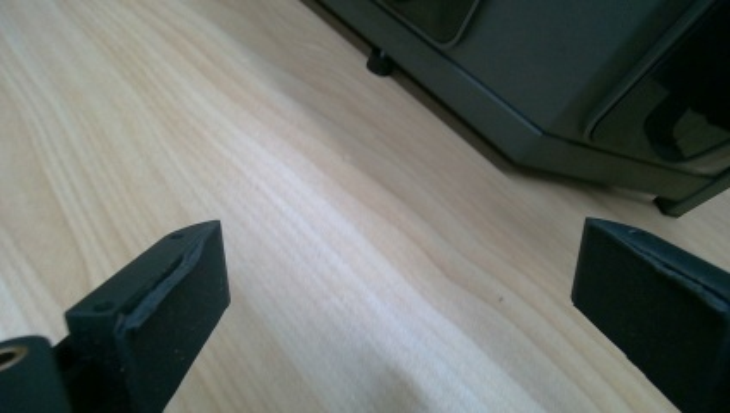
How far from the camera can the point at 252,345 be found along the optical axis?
12.6cm

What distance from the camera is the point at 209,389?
0.374ft
